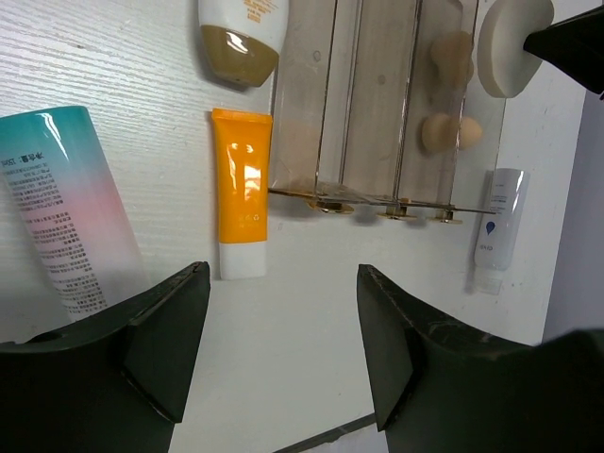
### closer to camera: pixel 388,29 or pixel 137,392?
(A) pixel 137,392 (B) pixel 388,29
A

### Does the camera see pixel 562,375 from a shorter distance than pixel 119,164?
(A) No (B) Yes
B

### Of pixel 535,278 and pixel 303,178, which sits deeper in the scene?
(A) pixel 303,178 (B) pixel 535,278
B

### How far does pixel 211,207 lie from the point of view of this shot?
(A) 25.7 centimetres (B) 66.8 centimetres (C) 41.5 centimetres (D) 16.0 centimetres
A

